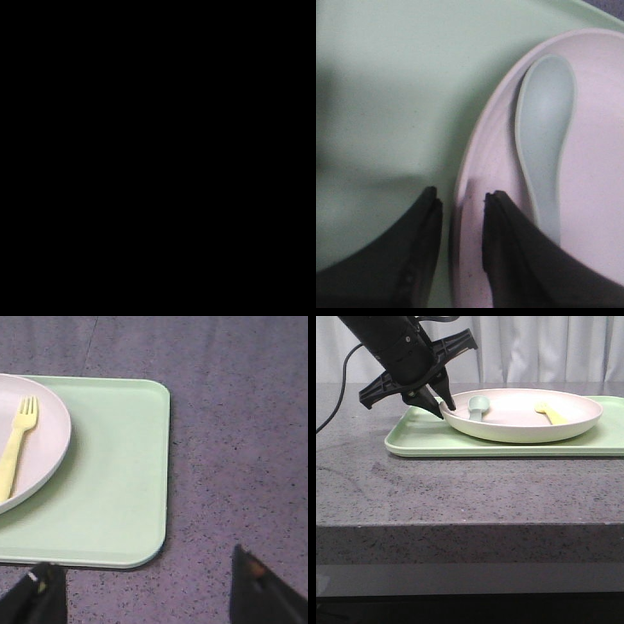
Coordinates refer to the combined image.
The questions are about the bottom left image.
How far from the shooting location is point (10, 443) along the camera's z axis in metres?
0.431

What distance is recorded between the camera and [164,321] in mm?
640

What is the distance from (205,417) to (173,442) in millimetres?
56

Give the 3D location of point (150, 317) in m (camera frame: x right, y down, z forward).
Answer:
(-0.006, -0.234, 0.651)

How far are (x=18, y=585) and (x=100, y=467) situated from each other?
12.62 inches

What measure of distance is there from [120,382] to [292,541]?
27.3 centimetres

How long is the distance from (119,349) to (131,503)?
0.929 feet

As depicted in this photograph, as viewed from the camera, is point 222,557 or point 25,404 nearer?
point 222,557

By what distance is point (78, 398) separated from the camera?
0.495m

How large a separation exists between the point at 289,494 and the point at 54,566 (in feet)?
1.070

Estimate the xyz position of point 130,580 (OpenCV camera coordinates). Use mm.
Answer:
(-18, 87, 330)

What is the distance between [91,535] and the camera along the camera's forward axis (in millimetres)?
356

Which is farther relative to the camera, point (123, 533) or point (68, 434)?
point (68, 434)

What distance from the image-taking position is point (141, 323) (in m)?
0.637

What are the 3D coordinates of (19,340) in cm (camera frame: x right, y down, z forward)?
(-19.2, -18.5, 59.6)

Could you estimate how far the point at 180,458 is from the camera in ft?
1.408

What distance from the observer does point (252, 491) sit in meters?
0.399

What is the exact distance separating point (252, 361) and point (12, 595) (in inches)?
20.63

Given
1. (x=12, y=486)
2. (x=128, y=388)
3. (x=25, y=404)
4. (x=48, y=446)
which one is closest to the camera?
(x=12, y=486)

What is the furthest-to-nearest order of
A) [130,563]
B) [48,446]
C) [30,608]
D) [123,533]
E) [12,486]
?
1. [48,446]
2. [12,486]
3. [123,533]
4. [130,563]
5. [30,608]

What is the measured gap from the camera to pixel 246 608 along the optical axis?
0.100 m

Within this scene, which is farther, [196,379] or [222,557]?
[196,379]

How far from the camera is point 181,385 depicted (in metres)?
0.521
